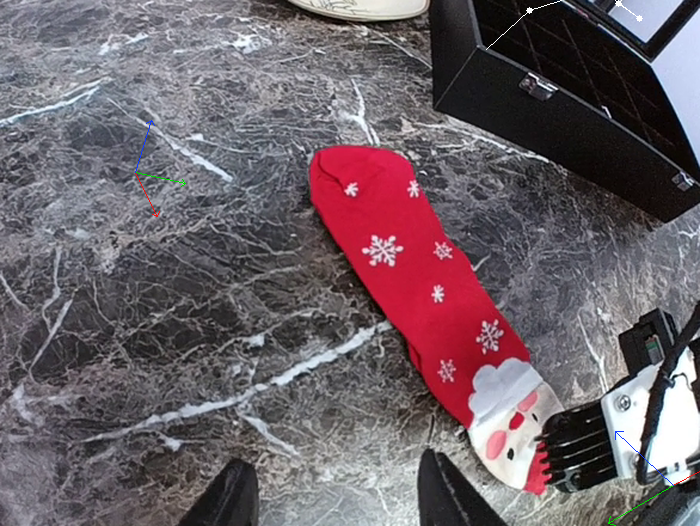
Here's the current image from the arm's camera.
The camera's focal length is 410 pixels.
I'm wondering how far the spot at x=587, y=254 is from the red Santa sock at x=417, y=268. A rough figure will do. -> 19 cm.
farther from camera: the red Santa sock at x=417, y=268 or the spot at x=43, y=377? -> The red Santa sock at x=417, y=268.
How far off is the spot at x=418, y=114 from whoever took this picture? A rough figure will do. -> 32 cm.
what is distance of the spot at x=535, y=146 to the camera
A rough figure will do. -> 35 cm.
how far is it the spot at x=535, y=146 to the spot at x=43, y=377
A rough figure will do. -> 42 cm.
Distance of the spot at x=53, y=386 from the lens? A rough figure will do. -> 17 cm.
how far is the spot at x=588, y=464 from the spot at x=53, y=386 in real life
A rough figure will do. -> 25 cm.
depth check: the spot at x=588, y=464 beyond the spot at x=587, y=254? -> No.
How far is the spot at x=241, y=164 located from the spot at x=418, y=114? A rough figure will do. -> 16 cm.
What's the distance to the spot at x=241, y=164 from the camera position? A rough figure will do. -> 25 cm.
